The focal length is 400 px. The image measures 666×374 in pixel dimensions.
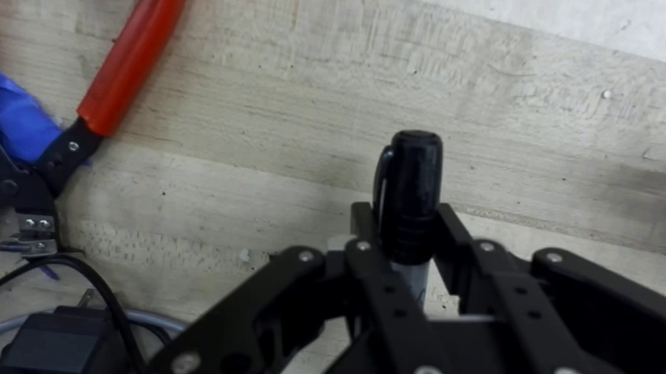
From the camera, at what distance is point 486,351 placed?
0.09 meters

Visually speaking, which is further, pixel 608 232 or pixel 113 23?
pixel 608 232

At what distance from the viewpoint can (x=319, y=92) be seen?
190 mm

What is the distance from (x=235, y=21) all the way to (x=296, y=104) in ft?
0.15

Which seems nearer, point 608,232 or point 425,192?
point 425,192

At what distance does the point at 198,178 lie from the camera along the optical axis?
0.20 m

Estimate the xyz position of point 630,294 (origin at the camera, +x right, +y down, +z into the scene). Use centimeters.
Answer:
(7.7, 2.8, 10.3)

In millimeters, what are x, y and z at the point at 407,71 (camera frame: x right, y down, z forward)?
(35, -54, 187)

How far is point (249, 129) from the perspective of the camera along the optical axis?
0.639 feet

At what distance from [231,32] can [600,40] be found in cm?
16.9

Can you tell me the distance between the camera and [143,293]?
22.2 centimetres

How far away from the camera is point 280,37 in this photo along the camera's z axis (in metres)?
0.18

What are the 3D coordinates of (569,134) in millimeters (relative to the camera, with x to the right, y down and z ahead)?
(116, -26, 198)

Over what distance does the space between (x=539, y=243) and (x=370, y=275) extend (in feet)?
0.49

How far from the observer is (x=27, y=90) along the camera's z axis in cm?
18.7

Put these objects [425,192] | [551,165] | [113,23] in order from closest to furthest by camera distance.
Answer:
[425,192] → [113,23] → [551,165]

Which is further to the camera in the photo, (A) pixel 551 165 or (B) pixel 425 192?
(A) pixel 551 165

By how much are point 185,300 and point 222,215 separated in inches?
2.26

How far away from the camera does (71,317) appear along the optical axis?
0.634ft

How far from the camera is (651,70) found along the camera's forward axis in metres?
0.19

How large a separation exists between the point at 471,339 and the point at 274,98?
0.458 feet

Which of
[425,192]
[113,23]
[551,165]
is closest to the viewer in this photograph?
[425,192]

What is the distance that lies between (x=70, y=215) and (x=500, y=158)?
223 mm
